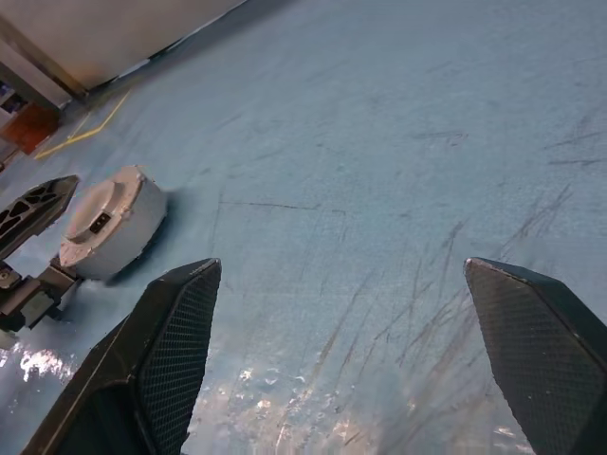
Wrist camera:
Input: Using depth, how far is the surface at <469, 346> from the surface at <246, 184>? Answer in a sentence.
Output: The surface at <246, 184> lies at a distance from the surface at <469, 346> of about 0.184m.
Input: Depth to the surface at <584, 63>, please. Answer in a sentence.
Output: The camera sees the surface at <584, 63> at a depth of 0.168m.
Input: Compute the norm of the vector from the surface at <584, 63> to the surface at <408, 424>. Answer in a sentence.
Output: The straight-line distance between the surface at <584, 63> and the surface at <408, 424> is 0.176m.
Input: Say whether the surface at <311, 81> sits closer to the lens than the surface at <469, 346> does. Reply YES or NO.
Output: NO
